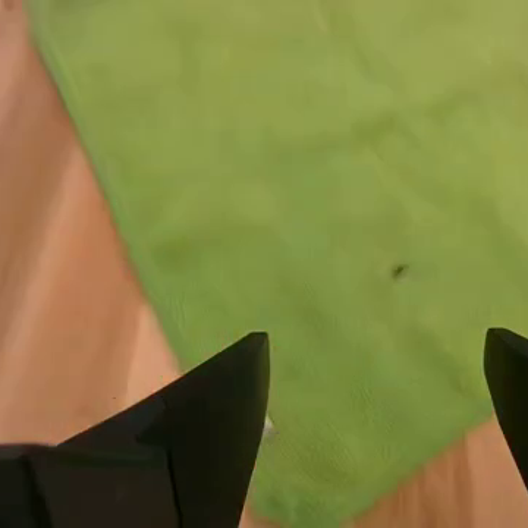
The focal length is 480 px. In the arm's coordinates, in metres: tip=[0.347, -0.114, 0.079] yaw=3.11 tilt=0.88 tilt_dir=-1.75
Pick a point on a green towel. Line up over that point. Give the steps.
Green towel: at (407, 173)
Where the gripper would land: (319, 427)
Offset right in the picture ≈ 0.044 m
Offset up in the picture ≈ 0.128 m
Picture right, in the arm's axes = (cos(yaw), sin(yaw)) = (cos(3.11), sin(3.11)) = (-1.000, 0.032)
Picture up, in the arm's axes = (-sin(yaw), cos(yaw)) = (-0.032, -1.000)
Move = offset right * picture right + offset up * picture up = 0.044 * (-1.000, 0.032) + 0.128 * (-0.032, -1.000) = (-0.048, -0.127) m
Goal = tip + move = (0.347, -0.114) + (-0.048, -0.127) = (0.299, -0.241) m
Distance to move = sqrt((-0.048)^2 + (-0.127)^2) = 0.136 m
Lined up before the move (within 0.02 m)? 0.136 >= 0.02, so no
